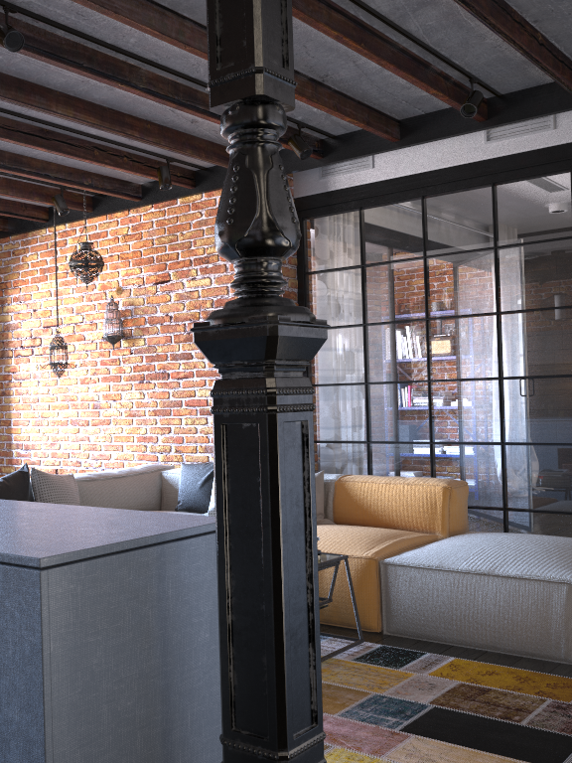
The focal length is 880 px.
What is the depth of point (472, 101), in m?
4.439
